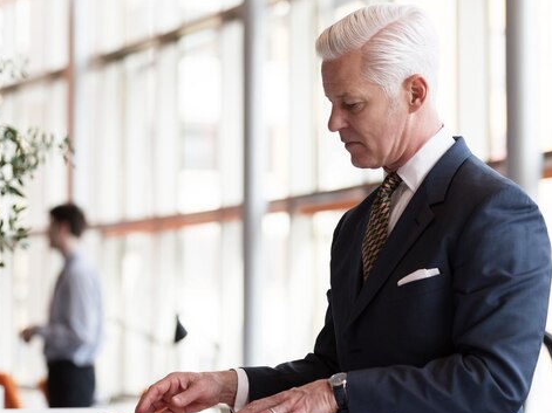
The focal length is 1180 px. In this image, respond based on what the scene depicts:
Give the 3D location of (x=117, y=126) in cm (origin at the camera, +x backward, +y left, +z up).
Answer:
(-1112, 149, 75)

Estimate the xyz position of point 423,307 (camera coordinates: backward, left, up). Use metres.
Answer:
(-1.97, -0.25, -0.17)

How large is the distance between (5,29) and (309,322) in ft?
22.2

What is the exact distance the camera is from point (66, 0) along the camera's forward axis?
12.0 metres

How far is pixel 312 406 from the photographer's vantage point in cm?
186

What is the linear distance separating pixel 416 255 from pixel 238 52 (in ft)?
24.2

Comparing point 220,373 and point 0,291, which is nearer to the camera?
point 220,373

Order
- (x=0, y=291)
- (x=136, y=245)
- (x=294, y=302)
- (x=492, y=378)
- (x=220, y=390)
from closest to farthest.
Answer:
1. (x=492, y=378)
2. (x=220, y=390)
3. (x=294, y=302)
4. (x=136, y=245)
5. (x=0, y=291)

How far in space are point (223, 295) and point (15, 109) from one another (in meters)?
5.02

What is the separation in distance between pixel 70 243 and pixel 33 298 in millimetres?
5342

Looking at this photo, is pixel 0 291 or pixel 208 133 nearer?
pixel 208 133

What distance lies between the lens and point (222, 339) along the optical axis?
921cm

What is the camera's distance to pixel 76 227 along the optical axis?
293 inches

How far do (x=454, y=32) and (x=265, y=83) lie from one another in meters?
2.07

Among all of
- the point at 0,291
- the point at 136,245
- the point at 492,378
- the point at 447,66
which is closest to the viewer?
the point at 492,378

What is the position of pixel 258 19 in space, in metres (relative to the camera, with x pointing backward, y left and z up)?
(-8.76, 0.13, 1.39)

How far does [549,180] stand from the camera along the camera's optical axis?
627cm

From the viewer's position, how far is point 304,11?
853 cm

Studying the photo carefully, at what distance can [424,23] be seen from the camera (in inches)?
82.4

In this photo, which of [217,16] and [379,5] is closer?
[379,5]

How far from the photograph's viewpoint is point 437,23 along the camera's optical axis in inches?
283

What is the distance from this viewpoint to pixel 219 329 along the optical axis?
9275 mm

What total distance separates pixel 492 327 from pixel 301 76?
6.69 m
